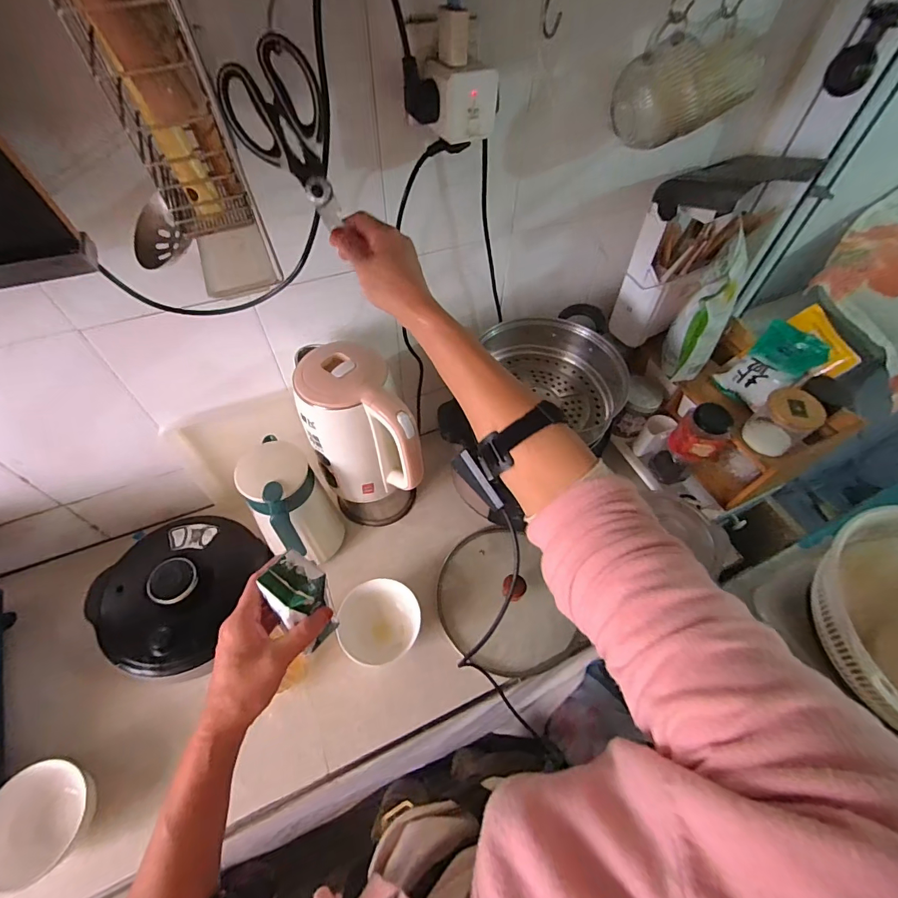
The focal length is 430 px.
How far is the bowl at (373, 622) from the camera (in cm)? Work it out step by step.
Edges: (378, 578), (378, 666)
Actual size ≈ 14.6 cm
Size in the image = 666 − 578 = 88 px
Distance from the camera = focal length × actual size ÷ size in the image = 430 × 14.6 ÷ 88 = 71.3 cm
